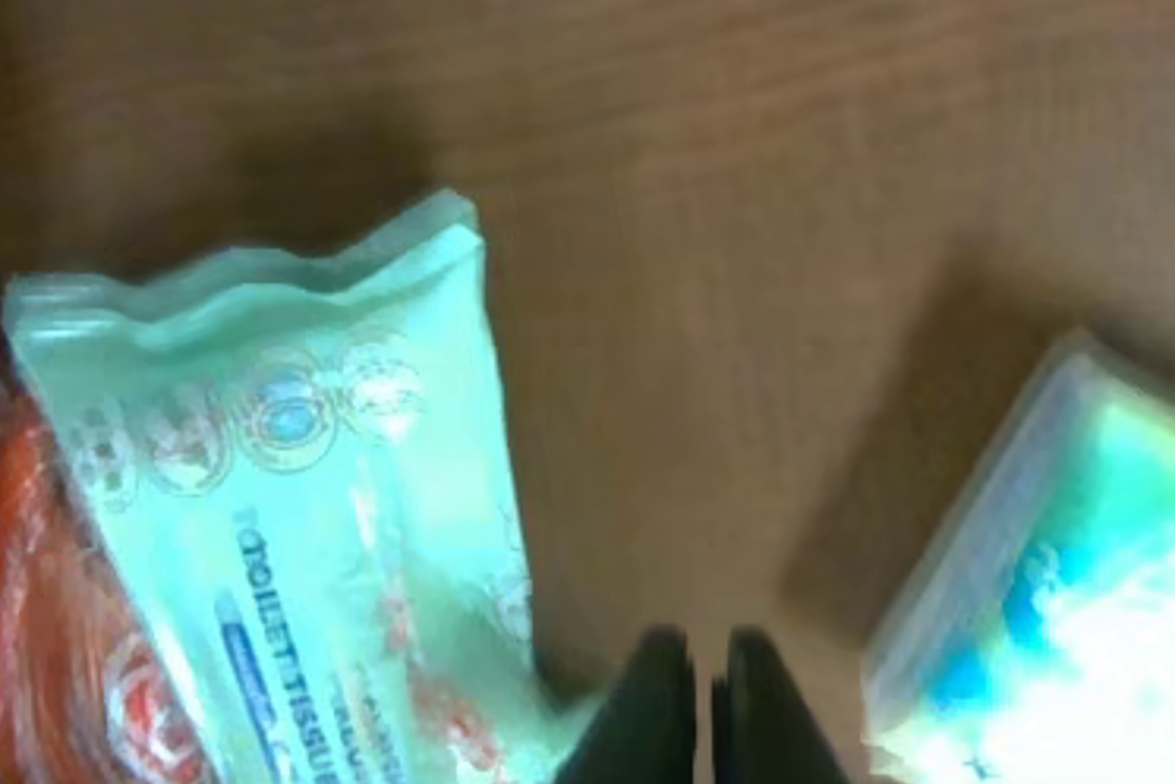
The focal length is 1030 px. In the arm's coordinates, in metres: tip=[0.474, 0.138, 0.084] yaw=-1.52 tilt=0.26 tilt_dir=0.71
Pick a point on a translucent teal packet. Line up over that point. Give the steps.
Translucent teal packet: at (1154, 571)
Where the gripper would land: (787, 387)
Error right in the image ~ 0.056 m
Error up in the image ~ -0.015 m
Image right, in the arm's axes = (cos(yaw), sin(yaw)) = (cos(-1.52), sin(-1.52)) = (0.051, -0.999)
Image up, in the arm's axes = (-sin(yaw), cos(yaw)) = (0.999, 0.051)
Move = error right * image right + error up * image up = 0.056 * (0.051, -0.999) + (-0.015) * (0.999, 0.051) = (-0.012, -0.057) m
New position = tip + move = (0.474, 0.138) + (-0.012, -0.057) = (0.462, 0.081) m
Length of the move = sqrt((-0.012)**2 + (-0.057)**2) = 0.058 m
Lined up to begin with (within 0.02 m)? 0.058 >= 0.02, so no
